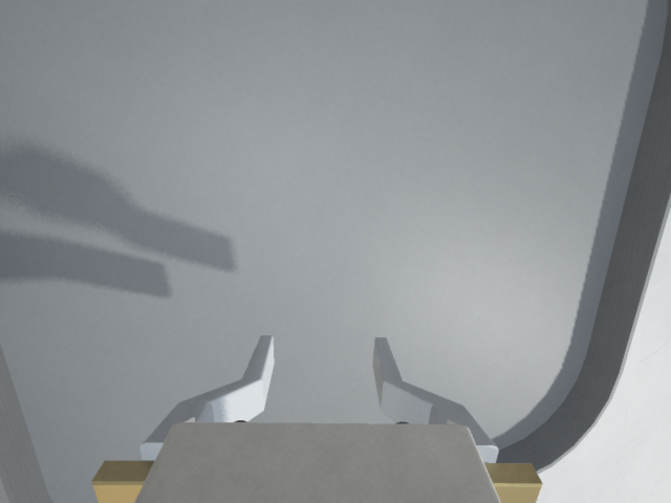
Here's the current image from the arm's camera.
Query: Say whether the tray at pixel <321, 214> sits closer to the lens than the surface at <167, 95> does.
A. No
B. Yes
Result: A. No
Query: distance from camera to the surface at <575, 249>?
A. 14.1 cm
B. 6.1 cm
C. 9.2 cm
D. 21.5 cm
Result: D. 21.5 cm
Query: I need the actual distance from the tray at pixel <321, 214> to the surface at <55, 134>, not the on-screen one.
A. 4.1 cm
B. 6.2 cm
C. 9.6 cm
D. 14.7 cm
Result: C. 9.6 cm
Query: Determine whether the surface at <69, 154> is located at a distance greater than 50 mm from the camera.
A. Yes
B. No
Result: A. Yes
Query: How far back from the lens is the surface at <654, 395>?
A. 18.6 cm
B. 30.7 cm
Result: B. 30.7 cm
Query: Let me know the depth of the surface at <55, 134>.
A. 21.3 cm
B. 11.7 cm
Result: B. 11.7 cm
